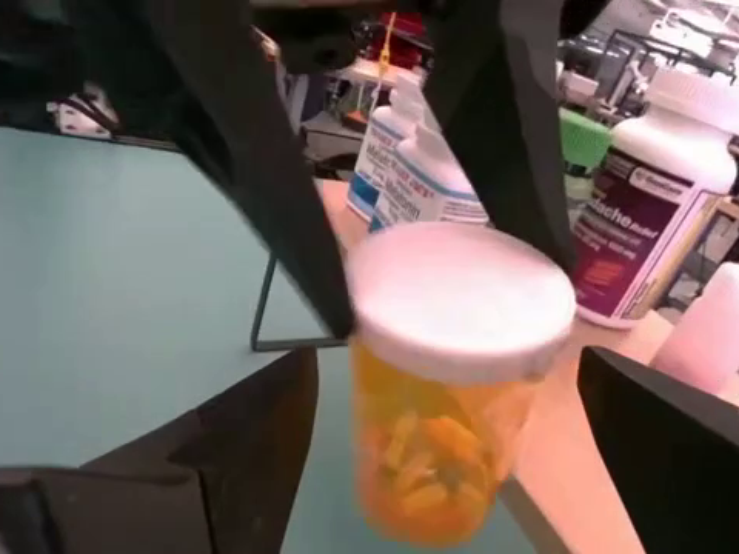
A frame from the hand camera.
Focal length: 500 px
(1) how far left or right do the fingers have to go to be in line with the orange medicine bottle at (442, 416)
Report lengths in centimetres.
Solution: Left by 0.2 centimetres
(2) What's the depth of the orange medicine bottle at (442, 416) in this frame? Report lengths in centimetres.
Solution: 9.6 centimetres
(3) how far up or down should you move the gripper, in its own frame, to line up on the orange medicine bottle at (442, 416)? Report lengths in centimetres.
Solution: Down by 0.3 centimetres
